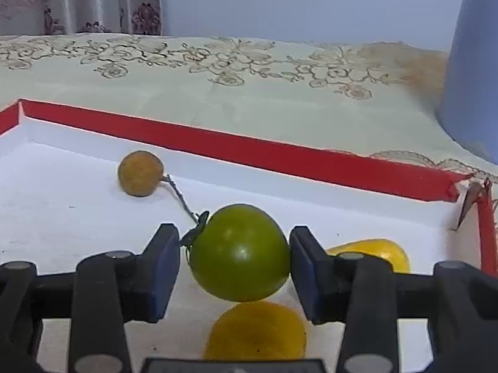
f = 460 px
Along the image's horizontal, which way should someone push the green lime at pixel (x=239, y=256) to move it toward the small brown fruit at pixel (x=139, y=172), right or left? left
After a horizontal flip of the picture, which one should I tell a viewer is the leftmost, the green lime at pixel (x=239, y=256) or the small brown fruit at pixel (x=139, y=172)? the green lime
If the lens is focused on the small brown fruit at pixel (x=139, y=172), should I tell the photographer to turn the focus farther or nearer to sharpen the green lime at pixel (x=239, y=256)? nearer
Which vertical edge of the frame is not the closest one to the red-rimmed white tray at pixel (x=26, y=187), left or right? right
